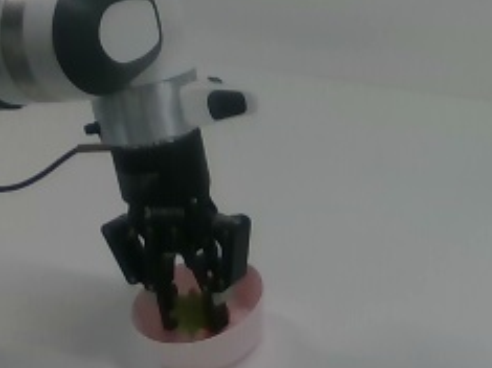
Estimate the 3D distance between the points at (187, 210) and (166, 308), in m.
0.10
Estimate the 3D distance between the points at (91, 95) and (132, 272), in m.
0.22
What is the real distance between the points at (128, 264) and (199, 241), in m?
0.08
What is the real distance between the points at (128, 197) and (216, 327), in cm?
13.6
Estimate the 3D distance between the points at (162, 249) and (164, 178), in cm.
7.9
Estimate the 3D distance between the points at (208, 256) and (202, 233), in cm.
2.7
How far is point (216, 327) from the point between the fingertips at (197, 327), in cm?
3.0
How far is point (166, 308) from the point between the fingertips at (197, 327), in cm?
3.2
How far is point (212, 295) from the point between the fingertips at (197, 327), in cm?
4.5
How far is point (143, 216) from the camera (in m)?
1.08
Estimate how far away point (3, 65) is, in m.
0.92
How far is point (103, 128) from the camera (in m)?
1.02
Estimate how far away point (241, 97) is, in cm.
104.6
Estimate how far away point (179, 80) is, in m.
1.02
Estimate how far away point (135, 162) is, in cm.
102.9
